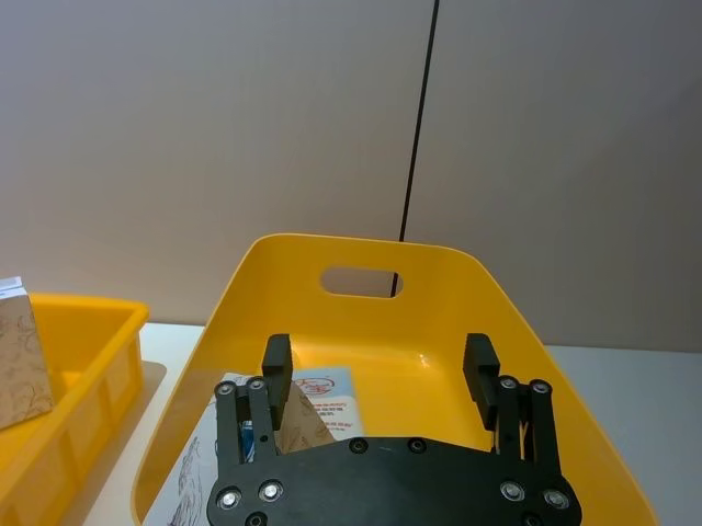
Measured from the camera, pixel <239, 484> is 11 centimetres away.
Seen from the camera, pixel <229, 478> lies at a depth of 11 centimetres.
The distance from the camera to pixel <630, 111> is 38 centimetres.
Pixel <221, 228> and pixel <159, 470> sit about 27 centimetres from each other.
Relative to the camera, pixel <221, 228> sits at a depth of 41 centimetres.
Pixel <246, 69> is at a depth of 36 centimetres.
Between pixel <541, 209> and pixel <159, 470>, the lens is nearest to pixel <159, 470>.
